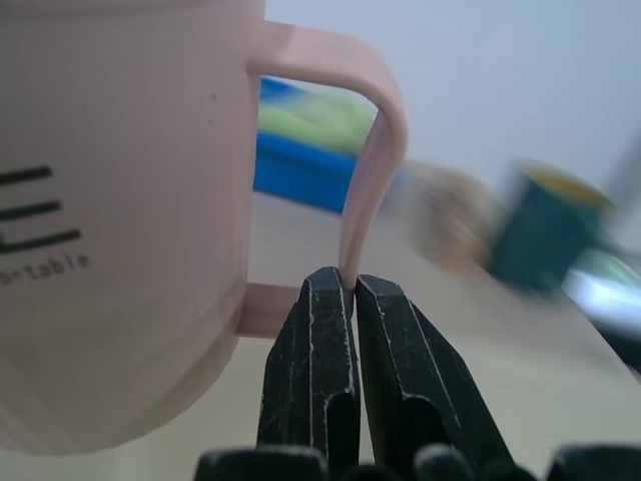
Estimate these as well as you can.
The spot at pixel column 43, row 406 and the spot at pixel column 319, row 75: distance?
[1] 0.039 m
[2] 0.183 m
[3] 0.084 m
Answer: 3
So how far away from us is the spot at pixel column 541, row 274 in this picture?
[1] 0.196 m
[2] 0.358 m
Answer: 2
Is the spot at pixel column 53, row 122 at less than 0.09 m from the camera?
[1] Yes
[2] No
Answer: 1
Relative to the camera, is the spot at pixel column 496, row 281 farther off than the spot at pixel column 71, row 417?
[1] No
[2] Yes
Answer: 2
